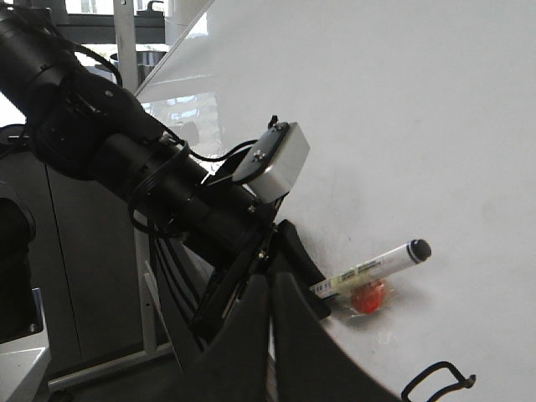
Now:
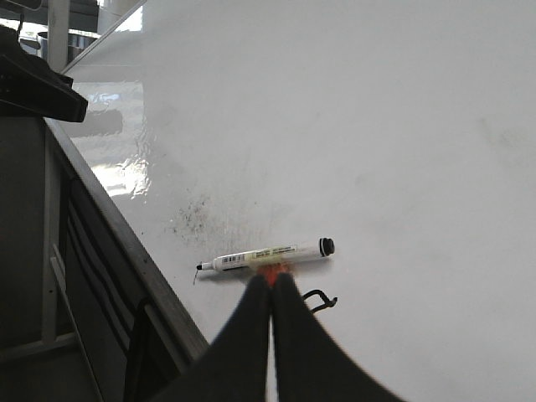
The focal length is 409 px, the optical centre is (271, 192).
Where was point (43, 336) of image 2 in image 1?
[145, 346]
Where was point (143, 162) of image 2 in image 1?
hidden
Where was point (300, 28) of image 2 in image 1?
[388, 7]
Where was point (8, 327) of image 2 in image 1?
[113, 340]
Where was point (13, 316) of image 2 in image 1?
[116, 330]
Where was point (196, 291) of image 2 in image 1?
hidden
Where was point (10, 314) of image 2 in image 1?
[113, 328]
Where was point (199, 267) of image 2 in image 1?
hidden
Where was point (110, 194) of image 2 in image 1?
hidden
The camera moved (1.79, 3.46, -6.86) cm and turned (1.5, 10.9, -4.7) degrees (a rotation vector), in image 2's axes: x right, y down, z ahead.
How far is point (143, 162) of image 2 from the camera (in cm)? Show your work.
Same point in image 1: hidden, so can't triangulate
Depth by eye ≈ 56.8 cm
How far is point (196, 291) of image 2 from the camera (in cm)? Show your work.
Same point in image 1: hidden, so can't triangulate
Depth by eye ≈ 40.0 cm
